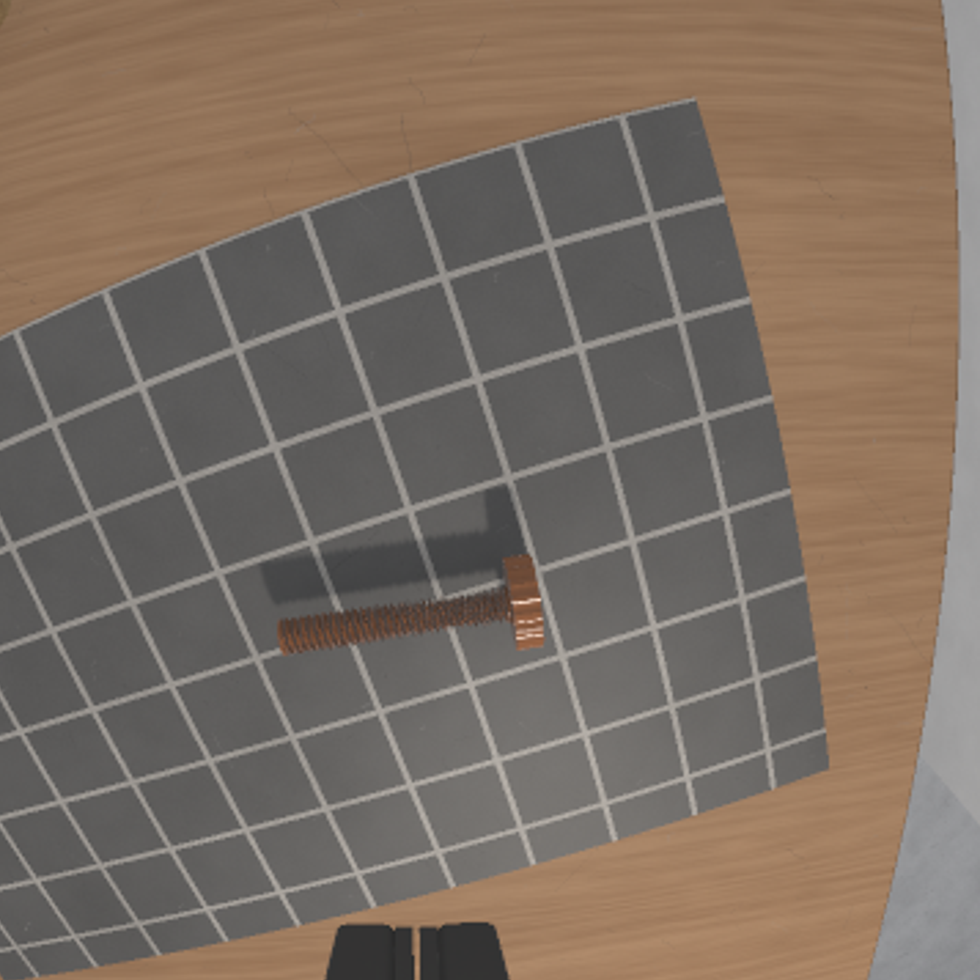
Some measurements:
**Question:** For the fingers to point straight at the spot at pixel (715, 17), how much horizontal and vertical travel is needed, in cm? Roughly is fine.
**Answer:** right by 7, then up by 15

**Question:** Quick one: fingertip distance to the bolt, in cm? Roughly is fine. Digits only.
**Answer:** 12

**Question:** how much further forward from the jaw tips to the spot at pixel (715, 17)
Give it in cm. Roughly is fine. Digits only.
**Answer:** 14

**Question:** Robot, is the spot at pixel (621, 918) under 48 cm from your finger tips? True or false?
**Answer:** True.

